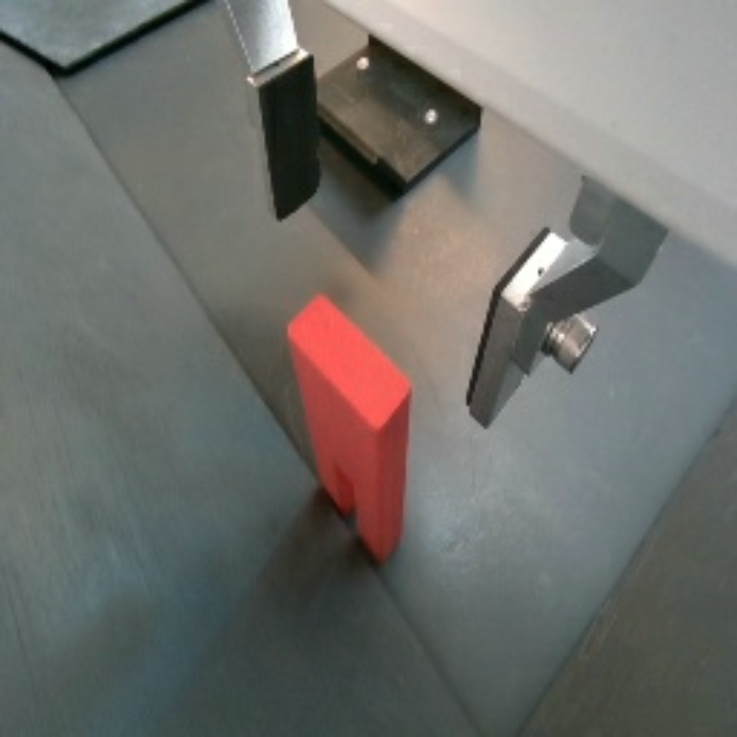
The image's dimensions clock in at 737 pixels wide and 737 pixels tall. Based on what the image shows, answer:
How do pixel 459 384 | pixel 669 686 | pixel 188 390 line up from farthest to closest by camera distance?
pixel 459 384
pixel 188 390
pixel 669 686

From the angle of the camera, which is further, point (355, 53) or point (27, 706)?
point (355, 53)

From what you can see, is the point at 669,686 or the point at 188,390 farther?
the point at 188,390

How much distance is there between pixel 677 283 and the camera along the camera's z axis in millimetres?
265

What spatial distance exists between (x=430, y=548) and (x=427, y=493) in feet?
0.067

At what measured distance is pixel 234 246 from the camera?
29.9 centimetres

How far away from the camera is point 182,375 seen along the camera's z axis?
212 millimetres

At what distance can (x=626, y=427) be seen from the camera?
0.752 feet

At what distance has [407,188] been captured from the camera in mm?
309

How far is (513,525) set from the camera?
212mm

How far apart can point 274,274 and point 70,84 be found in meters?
0.270

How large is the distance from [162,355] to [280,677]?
128 mm

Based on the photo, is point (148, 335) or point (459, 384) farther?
point (459, 384)

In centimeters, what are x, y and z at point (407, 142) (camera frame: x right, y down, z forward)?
(3.4, -12.2, 32.3)

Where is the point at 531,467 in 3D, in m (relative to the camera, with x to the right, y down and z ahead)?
(0.085, 0.037, 0.224)

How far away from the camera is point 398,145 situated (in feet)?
1.055

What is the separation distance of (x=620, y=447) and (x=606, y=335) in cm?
5.3

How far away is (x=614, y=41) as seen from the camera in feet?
0.198

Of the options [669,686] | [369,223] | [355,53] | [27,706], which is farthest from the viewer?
[355,53]

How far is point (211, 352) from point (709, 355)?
27.1 cm

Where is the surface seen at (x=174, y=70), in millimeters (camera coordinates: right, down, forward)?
(-164, -197, 393)

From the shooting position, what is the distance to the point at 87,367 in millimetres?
183

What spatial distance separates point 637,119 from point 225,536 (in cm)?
15.4
